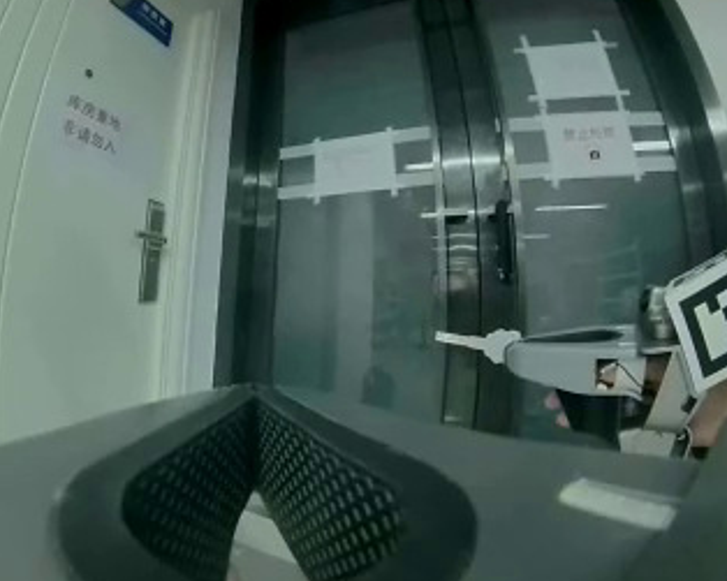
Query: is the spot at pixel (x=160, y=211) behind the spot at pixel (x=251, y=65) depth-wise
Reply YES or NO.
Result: NO
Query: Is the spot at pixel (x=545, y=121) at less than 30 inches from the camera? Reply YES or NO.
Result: NO
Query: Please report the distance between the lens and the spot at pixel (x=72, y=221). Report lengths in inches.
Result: 26.0
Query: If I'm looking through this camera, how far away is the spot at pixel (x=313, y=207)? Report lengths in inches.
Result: 52.3
